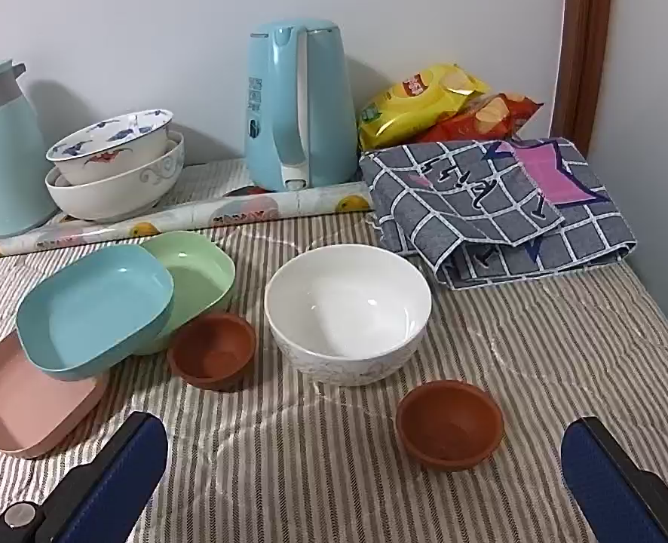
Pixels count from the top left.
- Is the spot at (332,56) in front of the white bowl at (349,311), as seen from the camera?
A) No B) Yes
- A
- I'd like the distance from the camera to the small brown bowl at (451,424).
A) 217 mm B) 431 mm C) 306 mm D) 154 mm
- C
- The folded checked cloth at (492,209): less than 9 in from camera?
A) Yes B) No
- B
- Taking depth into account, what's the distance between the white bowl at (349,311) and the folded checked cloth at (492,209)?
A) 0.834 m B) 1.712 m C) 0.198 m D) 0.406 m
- C
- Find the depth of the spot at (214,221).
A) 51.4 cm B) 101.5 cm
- A
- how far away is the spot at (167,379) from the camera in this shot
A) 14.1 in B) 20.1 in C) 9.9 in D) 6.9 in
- A
